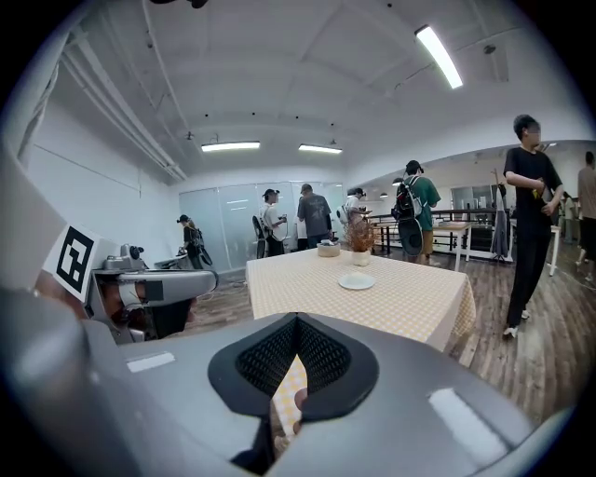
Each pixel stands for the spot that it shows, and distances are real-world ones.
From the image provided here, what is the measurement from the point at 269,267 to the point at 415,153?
153.66 inches

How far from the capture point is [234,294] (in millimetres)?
2298

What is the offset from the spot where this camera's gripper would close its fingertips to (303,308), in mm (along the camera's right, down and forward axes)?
(22, 166, 322)

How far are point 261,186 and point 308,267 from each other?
354.9 cm

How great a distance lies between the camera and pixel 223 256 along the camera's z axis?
3.518 metres

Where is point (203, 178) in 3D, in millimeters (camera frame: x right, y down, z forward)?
(-2509, -1655, 3124)

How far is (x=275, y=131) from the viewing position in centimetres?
300.2

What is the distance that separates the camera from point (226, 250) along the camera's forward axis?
3543 mm

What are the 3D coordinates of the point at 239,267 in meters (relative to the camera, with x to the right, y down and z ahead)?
(-1.639, 0.749, 3.725)

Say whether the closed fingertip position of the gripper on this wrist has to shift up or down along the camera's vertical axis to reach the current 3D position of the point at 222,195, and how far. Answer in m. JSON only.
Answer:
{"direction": "up", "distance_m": 1.273}

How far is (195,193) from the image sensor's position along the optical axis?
3085 mm

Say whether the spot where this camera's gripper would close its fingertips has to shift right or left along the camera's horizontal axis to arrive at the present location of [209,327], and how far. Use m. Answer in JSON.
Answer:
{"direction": "left", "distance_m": 1.094}

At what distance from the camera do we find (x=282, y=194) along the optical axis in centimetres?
400.4

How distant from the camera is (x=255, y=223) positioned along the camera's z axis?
2383 millimetres

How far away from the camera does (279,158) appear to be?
151.33 inches

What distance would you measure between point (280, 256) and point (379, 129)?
4.382 metres

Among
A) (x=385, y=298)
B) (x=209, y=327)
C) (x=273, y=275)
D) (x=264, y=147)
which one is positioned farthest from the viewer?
(x=264, y=147)

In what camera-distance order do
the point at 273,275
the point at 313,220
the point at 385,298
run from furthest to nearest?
the point at 313,220, the point at 273,275, the point at 385,298

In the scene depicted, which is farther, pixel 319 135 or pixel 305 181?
pixel 305 181

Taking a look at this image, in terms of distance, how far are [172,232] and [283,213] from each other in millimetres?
2996

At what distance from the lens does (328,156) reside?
444.5 centimetres

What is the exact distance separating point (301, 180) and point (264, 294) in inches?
166.04

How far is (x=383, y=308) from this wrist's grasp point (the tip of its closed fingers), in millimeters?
382

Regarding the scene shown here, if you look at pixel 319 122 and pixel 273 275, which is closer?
pixel 273 275

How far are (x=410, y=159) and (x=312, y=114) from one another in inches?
102.14

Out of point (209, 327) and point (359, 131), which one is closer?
point (209, 327)

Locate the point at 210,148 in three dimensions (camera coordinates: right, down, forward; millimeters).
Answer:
(-1706, -1803, 2191)
